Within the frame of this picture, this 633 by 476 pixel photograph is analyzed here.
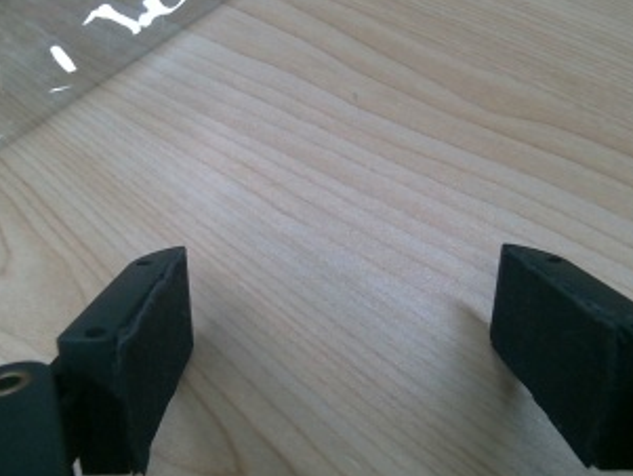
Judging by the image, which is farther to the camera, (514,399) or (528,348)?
(514,399)

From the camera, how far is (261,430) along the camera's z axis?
9.7 centimetres

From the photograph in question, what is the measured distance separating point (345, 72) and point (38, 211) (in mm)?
103

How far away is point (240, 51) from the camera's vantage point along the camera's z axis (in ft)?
0.514

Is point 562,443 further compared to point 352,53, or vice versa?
point 352,53

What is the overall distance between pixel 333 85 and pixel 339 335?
3.29 inches

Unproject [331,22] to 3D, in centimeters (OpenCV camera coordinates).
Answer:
(0.5, -7.8, 16.5)

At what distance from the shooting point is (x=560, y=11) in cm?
16.9

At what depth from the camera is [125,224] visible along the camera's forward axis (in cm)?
12.2

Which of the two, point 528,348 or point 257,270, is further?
point 257,270

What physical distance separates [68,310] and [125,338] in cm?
6.0

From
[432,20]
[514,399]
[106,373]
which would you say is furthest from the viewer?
[432,20]

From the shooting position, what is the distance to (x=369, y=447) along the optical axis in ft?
0.314

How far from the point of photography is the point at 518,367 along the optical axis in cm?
8.5

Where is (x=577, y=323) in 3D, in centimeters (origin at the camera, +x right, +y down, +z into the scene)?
(3.8, 1.3, 6.8)

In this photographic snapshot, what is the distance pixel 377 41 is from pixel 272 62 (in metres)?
0.038

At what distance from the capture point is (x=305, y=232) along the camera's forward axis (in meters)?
0.121

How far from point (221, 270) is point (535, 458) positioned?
0.081m

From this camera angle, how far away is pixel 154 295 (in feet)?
0.237

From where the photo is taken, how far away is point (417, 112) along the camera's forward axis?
14.3cm

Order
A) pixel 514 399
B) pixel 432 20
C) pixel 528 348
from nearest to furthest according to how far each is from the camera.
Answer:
pixel 528 348
pixel 514 399
pixel 432 20

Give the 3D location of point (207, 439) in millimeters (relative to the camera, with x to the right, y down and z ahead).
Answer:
(-23, 43, 96)

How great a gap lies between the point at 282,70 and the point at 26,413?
0.420 feet
